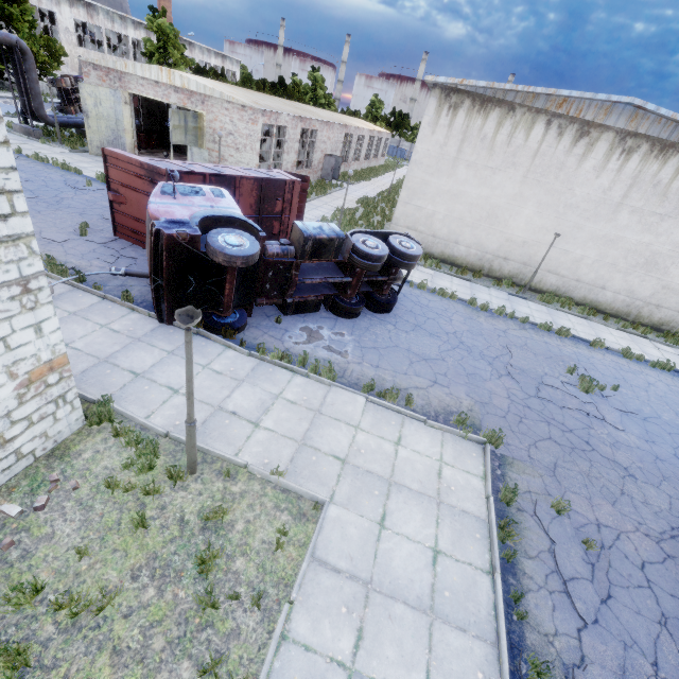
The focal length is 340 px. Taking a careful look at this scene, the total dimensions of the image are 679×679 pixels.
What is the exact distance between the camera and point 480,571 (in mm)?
5801

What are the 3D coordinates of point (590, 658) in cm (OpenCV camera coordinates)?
(377, 479, 511)

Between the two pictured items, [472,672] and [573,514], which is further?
[573,514]

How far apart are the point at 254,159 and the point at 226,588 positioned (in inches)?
900

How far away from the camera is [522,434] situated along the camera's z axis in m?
8.96

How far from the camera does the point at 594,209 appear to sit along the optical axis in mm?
16609

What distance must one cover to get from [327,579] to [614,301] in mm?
20699

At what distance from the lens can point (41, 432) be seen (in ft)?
18.3

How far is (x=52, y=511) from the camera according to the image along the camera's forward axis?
16.8ft

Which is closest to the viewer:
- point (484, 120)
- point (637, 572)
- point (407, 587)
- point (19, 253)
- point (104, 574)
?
point (19, 253)

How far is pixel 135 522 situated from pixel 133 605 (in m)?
1.02

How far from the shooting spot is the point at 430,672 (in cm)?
456

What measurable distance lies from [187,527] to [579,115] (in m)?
20.9

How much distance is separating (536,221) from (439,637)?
1857cm

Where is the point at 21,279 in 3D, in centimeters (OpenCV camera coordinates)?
(-421, -79, 450)

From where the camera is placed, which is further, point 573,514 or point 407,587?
point 573,514

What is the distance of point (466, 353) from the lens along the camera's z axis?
11805 millimetres

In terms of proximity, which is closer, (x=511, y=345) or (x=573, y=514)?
(x=573, y=514)

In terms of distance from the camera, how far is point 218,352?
895cm

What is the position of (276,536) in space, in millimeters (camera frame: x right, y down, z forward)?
(-1030, 3211, 5539)

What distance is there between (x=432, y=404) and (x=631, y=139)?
52.6 ft

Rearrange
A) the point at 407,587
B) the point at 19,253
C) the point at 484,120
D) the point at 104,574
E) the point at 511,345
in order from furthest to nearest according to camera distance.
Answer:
1. the point at 484,120
2. the point at 511,345
3. the point at 407,587
4. the point at 104,574
5. the point at 19,253

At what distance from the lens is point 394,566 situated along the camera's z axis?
5.56 m
